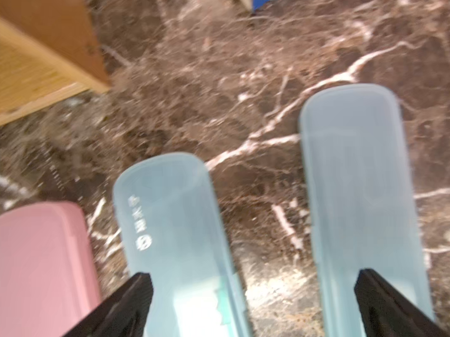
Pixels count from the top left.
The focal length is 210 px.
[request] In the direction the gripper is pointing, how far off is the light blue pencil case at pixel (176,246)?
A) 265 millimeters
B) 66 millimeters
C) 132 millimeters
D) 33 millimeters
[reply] B)
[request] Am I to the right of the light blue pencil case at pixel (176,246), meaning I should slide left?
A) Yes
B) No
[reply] A)
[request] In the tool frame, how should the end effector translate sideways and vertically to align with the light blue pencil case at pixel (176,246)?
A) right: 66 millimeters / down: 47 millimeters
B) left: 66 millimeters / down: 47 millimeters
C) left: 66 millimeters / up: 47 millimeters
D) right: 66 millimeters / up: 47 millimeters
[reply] B)
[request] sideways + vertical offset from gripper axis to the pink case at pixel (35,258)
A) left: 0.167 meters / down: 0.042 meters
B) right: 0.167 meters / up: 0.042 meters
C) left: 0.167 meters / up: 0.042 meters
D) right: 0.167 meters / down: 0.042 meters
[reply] A)
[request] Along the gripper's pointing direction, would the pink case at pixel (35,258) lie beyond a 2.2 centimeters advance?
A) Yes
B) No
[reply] A)
